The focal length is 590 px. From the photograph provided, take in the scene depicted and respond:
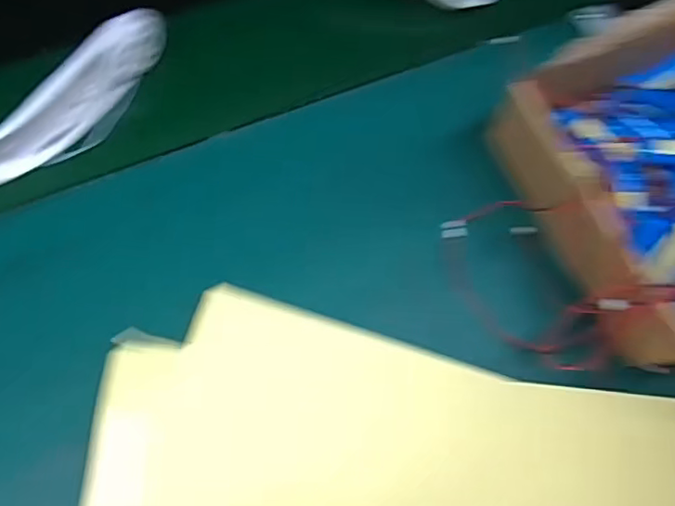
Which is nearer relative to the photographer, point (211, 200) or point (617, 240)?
point (617, 240)

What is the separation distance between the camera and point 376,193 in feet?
1.52

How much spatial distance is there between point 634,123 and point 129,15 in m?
0.39

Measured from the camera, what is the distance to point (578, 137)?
0.46 m

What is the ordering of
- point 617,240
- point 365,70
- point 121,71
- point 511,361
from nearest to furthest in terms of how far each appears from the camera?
point 617,240, point 511,361, point 121,71, point 365,70

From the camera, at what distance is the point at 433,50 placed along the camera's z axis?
56.2cm

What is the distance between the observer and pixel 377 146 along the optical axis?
46.4 cm

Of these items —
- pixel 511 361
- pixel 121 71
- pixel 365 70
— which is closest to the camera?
pixel 511 361

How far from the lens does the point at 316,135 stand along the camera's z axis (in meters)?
0.48

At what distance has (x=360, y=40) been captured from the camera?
1.875 feet

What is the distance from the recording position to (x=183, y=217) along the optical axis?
0.47m

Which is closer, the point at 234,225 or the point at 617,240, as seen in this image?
the point at 617,240

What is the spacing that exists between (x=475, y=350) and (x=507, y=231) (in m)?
0.09

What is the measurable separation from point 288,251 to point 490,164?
16.6cm

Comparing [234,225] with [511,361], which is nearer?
[511,361]

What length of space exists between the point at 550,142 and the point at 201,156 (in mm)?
257

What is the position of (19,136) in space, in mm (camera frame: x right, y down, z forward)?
(-239, -87, 428)

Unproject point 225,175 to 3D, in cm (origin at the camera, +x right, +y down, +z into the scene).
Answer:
(-9.0, -6.3, 47.1)

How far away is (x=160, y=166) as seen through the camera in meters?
0.46

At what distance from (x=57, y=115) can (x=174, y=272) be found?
5.89 inches

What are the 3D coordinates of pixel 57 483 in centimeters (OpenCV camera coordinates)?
(-18.6, 15.3, 39.1)

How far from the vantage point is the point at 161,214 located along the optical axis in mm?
460

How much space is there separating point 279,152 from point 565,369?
10.24 inches
